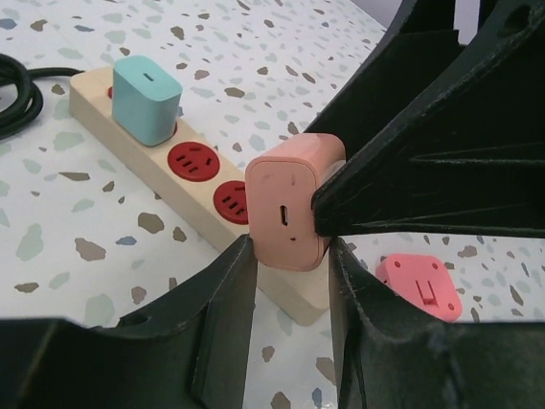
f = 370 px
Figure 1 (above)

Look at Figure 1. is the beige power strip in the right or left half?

left

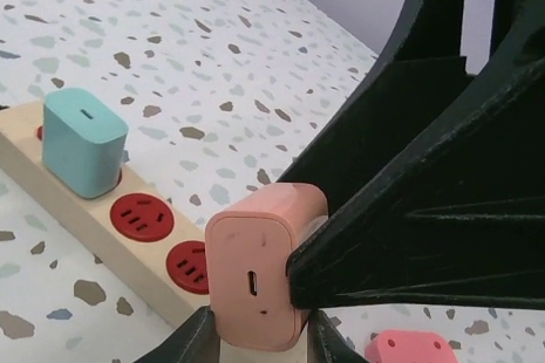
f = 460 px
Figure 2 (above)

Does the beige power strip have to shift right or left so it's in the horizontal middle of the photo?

right

